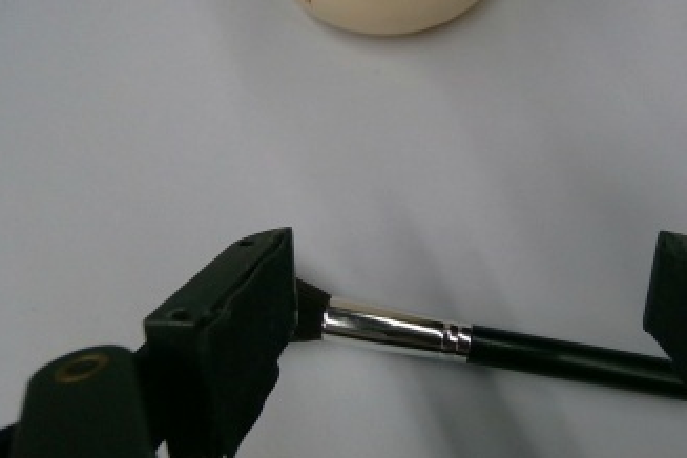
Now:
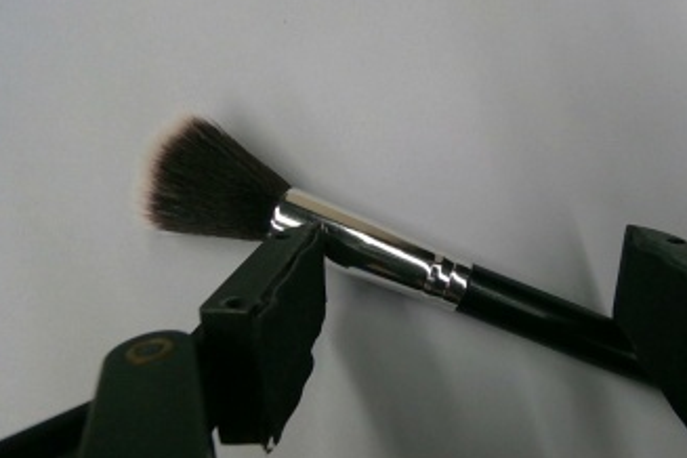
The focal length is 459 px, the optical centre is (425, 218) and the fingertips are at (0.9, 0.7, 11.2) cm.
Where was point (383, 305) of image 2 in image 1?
[414, 372]
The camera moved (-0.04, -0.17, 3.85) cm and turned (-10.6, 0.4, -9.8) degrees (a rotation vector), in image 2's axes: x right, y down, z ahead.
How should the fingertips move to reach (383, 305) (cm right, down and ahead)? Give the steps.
In image 1: (414, 372)
Lens distortion: small
Without the rotation = (414, 372) rotated by (10.6, -0.4, 9.8) degrees = (393, 278)
Shift in y = 278 - 305 = -27 px
Pixels from centre = 278 - 218 = 60 px
Depth = (focal length × move down - pixels from centre × move ahead) / shift = (459 × (-0.17) - 60 × 3.85) / (-27) = (-78.03 - 231) / (-27) = -309.03 / (-27) = 11.4 cm
Right of the camera = (x - centre x) × depth / focal length = (383 - 425) × 11.4 / 459 = -1.0 cm
Down from the camera = (y - centre y) × depth / focal length = (305 - 218) × 11.4 / 459 = 2.2 cm
Offset = (right, down, depth) - fingertips = (-1.0, 2.2, 11.4) - (0.9, 0.7, 11.2) = (-1.9, 1.5, 0.2) cm
Between the fingers? maybe
